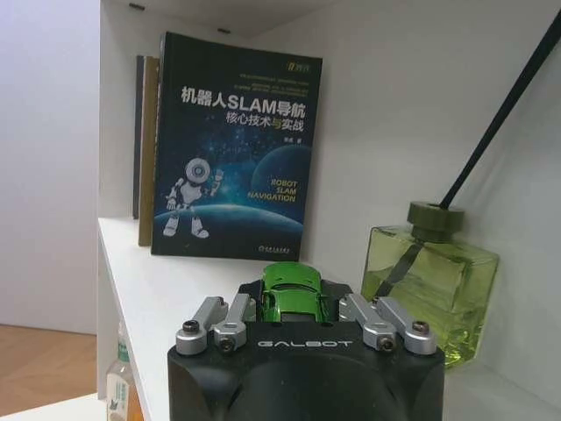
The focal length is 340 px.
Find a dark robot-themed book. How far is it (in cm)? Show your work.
Location: (238, 107)
Endpoints: (225, 256), (242, 49)
Apparent size = √((242 − 225)² + (256 − 49)²) = 208 px
Physical size ≈ 23.1 cm
Distance = focal length × physical size ÷ apparent size = 340 × 23.1 ÷ 208 = 37.8 cm
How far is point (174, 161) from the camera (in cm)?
37.7
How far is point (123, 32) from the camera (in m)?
0.46
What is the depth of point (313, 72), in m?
0.37
